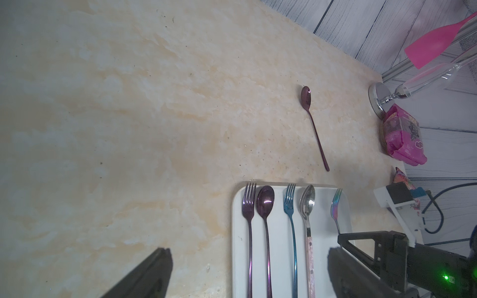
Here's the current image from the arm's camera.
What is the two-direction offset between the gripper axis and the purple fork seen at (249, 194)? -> Right 1.5 centimetres, down 10.0 centimetres.
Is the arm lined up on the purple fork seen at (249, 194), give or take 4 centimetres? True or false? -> False.
